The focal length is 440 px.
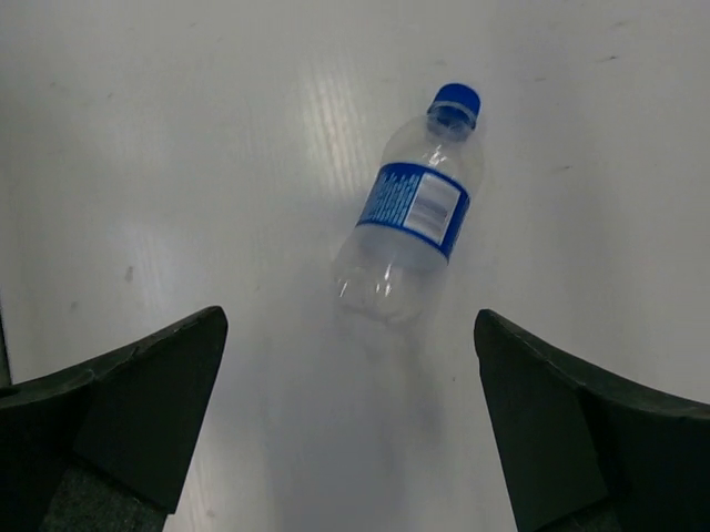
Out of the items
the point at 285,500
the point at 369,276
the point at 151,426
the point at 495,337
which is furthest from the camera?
the point at 285,500

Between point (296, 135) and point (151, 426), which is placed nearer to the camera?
point (151, 426)

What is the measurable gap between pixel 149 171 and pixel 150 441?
22.8 centimetres

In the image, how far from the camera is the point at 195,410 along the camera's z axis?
12.6 centimetres

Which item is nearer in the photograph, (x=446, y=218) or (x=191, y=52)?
(x=446, y=218)

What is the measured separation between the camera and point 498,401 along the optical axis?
12.3 cm

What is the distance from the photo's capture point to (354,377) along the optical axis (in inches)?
11.23

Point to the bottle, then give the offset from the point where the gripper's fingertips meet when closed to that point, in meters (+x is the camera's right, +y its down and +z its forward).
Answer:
[411,227], offset (0.030, -0.037, 0.078)

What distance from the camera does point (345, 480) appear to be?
0.283 meters

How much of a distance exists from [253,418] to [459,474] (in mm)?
141

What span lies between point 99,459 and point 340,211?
222 mm

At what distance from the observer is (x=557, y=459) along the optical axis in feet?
0.278

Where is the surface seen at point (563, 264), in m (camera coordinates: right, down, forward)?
(0.135, 0.001, 0.295)

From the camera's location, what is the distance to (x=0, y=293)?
0.276 m

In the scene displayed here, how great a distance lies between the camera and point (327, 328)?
0.285 metres

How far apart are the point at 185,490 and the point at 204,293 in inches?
5.02

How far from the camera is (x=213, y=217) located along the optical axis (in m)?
0.284

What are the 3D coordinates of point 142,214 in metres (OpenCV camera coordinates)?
(-0.145, -0.032, 0.282)
